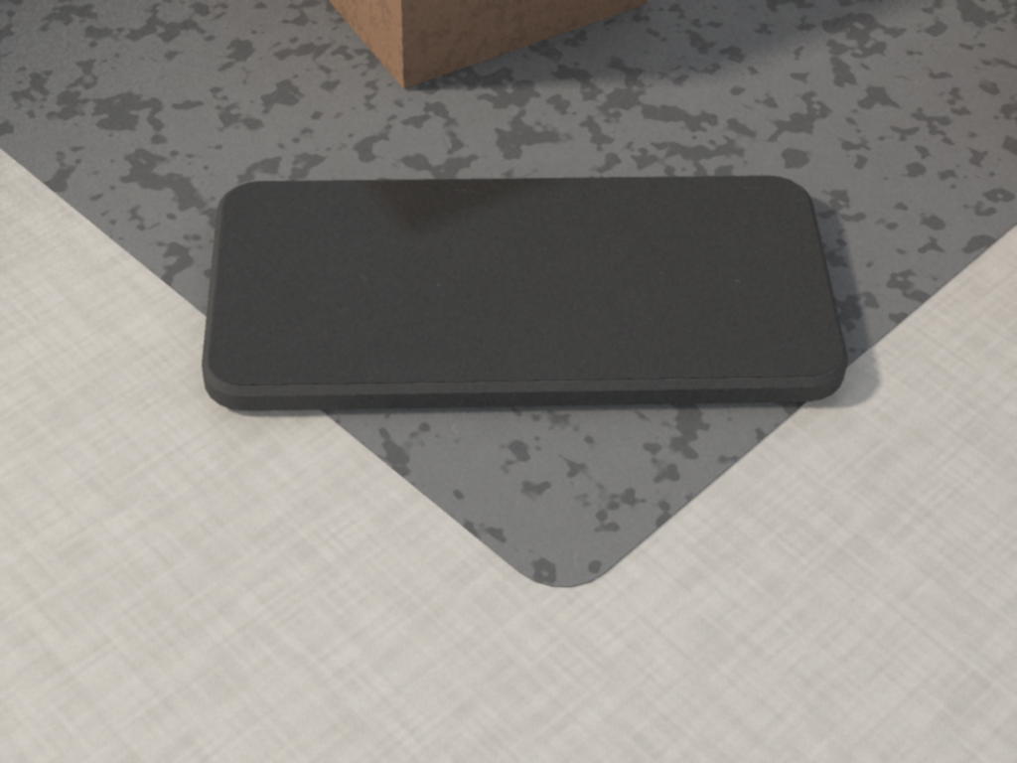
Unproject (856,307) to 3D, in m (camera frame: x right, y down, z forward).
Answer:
(0.085, -0.018, 0.431)

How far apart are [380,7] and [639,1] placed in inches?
3.11

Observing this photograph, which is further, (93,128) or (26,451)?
(93,128)

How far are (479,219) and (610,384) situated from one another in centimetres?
6.1

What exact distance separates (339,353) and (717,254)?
9.6 cm

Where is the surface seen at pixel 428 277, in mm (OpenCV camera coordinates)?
(-19, -25, 423)

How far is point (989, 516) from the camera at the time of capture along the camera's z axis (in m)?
0.390

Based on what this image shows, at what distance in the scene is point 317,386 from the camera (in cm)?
40.0

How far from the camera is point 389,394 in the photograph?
401mm

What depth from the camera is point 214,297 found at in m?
0.417

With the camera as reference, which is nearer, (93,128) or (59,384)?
(59,384)

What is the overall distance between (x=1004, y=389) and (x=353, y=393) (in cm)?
15.2

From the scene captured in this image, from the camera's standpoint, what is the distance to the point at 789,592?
0.375 metres

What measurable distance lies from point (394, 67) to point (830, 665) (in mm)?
209

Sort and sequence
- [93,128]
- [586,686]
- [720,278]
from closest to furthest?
[586,686] → [720,278] → [93,128]

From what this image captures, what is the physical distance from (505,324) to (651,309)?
3.5 cm

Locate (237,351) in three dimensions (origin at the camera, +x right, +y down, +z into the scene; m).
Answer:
(-0.062, -0.007, 0.406)

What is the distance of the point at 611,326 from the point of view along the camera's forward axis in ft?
1.357

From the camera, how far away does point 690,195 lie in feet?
1.458

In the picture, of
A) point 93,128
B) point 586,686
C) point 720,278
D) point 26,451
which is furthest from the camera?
point 93,128

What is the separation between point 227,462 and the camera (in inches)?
15.57

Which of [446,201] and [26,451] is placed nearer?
[26,451]

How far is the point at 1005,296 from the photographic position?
435 millimetres
